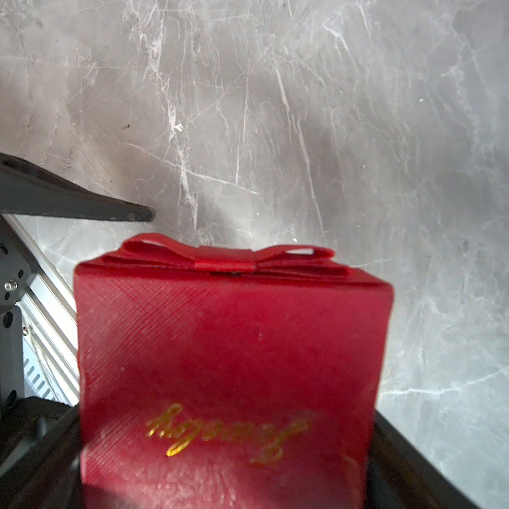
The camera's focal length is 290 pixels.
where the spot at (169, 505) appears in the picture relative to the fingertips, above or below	below
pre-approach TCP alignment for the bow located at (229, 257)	right 0 centimeters and up 5 centimeters
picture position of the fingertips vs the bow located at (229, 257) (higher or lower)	lower
